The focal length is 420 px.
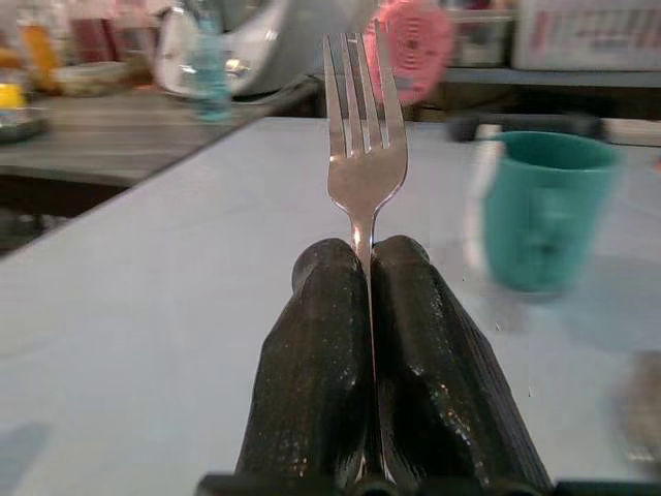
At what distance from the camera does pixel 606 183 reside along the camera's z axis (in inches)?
8.63

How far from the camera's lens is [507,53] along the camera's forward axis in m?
0.624

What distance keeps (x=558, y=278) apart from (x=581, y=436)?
9.7 cm

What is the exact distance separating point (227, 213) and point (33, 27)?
2.962ft

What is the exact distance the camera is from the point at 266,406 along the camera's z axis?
0.056m

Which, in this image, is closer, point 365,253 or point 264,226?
point 365,253

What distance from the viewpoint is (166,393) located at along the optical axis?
0.206 metres

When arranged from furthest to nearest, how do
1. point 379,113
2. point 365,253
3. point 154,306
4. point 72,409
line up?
1. point 154,306
2. point 72,409
3. point 379,113
4. point 365,253

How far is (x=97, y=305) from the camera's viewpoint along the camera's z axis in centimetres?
27.1

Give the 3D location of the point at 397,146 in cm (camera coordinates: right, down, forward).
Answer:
(1.9, -2.6, 11.6)

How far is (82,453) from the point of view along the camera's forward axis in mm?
179

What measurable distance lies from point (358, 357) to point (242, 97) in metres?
0.860

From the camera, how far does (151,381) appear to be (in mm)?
213

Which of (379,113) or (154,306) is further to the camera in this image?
(154,306)

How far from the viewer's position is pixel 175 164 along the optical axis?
0.544m

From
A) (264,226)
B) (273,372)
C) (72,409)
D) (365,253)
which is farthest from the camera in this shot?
(264,226)

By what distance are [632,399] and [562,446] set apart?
0.038 metres

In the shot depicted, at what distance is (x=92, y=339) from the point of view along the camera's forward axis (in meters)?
0.243

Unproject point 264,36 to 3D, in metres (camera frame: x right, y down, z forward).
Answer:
(-0.128, -0.402, 0.819)

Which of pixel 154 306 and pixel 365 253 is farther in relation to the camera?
pixel 154 306

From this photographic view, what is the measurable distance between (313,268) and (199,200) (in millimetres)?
369

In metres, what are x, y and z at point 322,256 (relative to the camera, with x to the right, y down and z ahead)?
(-0.001, 0.003, 0.084)

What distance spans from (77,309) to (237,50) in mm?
712
